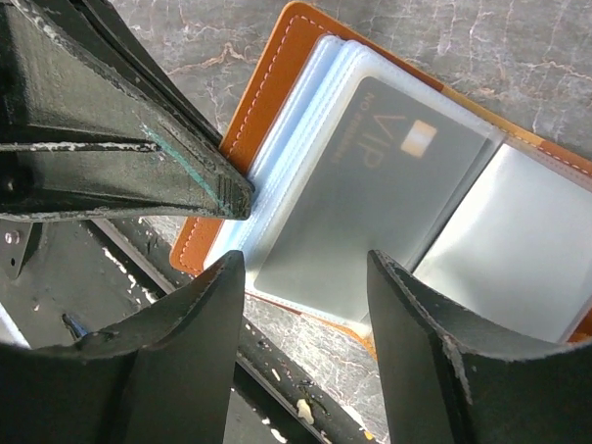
Query: The grey credit card seen at <404, 159> would linger in the frame longest under a pan in which direction, right or left?
Result: right
Query: Would the grey credit card seen at <404, 159> be left of centre in a horizontally flipped copy of this image?
Result: yes
